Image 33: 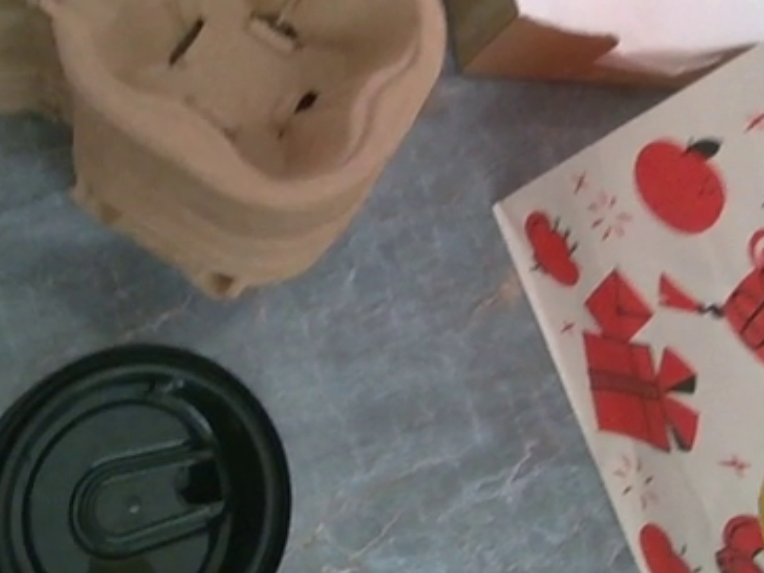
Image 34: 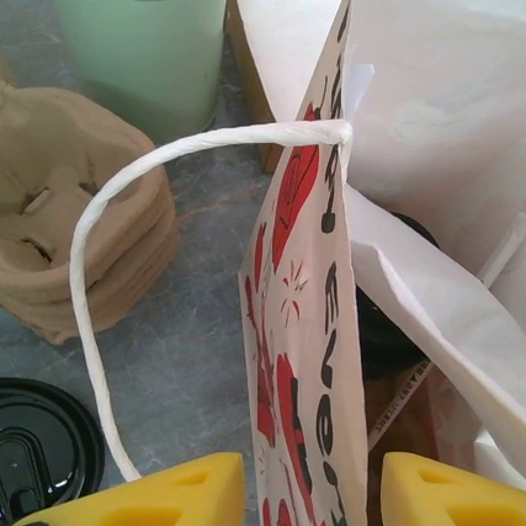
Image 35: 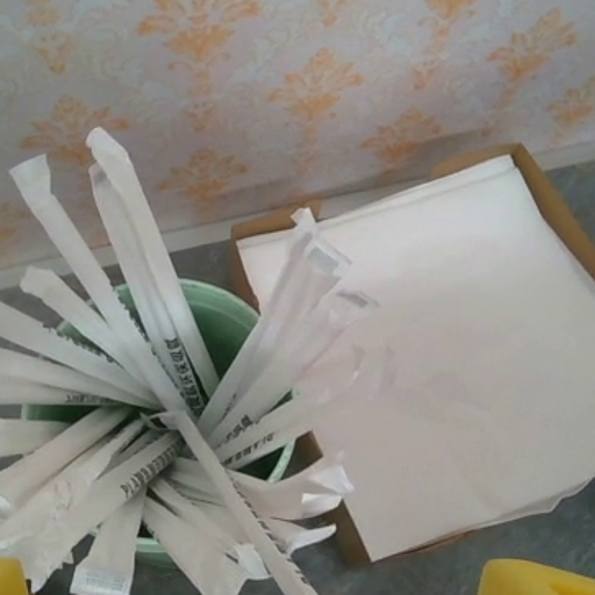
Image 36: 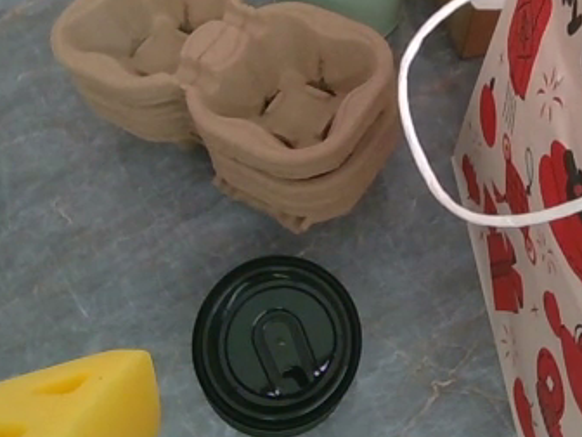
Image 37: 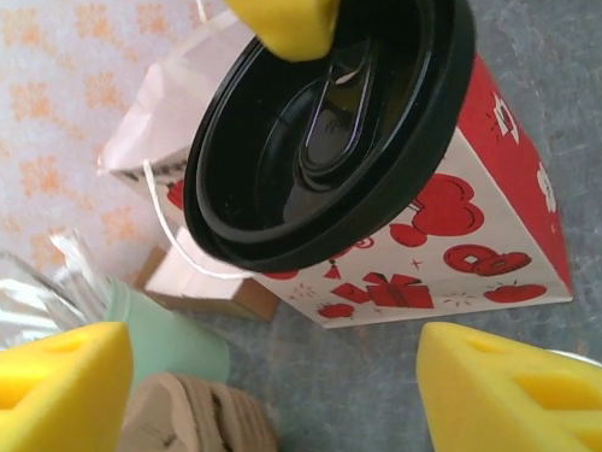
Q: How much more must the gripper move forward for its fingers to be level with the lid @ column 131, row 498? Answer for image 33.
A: Something like 4.4 inches.
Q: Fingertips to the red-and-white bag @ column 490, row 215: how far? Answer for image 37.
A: Estimated at 8.6 inches.
